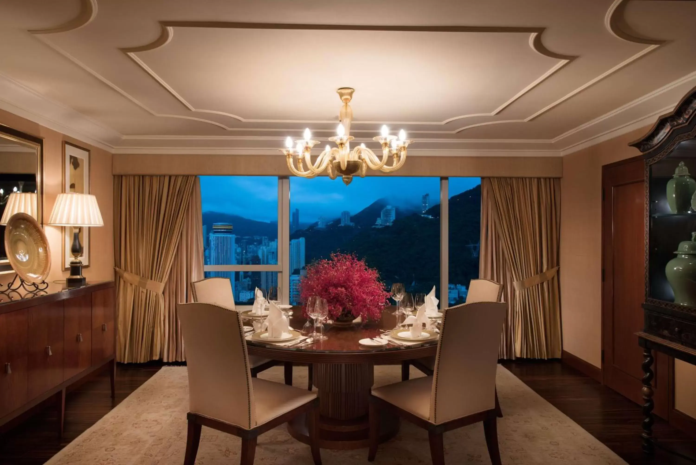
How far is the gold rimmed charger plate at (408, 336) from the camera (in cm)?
278.1
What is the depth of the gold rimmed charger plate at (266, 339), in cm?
272.6
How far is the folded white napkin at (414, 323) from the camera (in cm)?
287.7
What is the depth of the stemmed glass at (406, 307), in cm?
309.6
